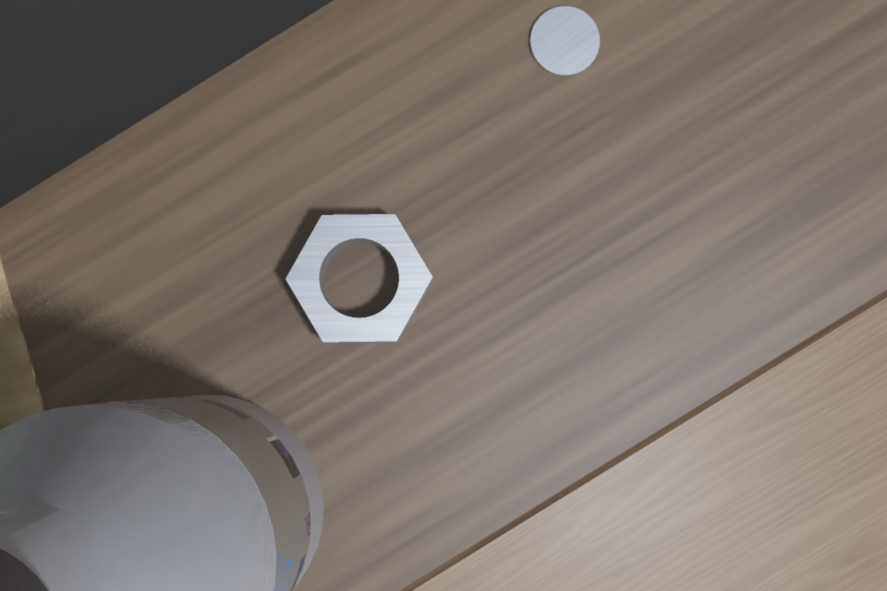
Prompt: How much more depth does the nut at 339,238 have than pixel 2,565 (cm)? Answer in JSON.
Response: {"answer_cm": 20.6}

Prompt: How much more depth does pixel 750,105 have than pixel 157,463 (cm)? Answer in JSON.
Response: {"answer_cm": 15.5}

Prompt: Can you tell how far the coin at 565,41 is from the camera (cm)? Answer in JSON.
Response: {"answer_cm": 41.2}

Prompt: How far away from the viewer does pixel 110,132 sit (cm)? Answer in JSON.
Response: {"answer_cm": 40.6}

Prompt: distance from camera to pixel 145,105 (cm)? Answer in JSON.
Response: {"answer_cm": 40.2}

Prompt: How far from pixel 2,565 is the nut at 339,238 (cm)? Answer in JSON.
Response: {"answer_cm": 21.3}

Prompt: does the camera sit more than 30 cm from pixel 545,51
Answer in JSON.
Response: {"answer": true}

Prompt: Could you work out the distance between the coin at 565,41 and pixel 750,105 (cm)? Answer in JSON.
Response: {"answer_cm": 5.2}

